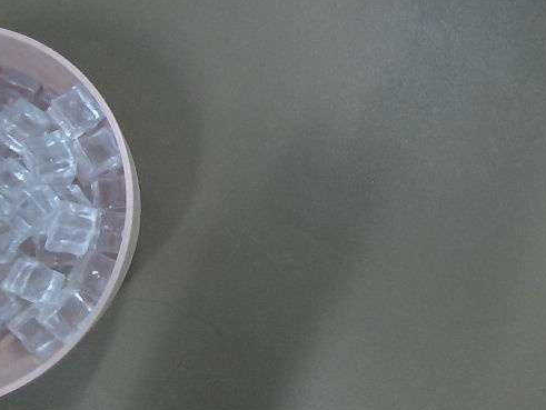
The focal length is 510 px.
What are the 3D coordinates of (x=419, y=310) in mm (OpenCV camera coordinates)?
(99, 71, 344)

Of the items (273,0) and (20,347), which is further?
(273,0)

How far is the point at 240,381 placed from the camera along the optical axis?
34.6 cm

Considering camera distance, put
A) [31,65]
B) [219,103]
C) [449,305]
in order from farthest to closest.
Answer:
[219,103]
[449,305]
[31,65]

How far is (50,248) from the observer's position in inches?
11.92

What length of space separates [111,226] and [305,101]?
0.510 feet

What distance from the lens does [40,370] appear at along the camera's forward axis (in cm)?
25.9

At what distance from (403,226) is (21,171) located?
0.799 feet

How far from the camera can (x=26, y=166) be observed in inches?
12.21

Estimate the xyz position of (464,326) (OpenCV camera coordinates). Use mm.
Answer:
(128, 81, 341)

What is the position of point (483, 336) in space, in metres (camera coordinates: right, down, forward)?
(0.140, 0.087, 0.340)

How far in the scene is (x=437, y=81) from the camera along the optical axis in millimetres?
358

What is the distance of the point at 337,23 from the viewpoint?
0.367 m

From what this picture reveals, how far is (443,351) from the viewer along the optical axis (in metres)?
0.340

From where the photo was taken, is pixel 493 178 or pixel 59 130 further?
pixel 493 178

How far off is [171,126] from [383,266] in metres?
0.177

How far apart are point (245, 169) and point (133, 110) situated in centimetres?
9.1

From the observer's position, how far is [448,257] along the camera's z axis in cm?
34.6

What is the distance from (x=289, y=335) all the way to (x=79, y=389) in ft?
0.474

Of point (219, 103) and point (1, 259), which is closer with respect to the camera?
point (1, 259)

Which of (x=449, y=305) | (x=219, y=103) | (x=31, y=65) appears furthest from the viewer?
(x=219, y=103)

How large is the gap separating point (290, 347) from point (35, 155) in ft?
0.658

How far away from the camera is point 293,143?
0.360 m
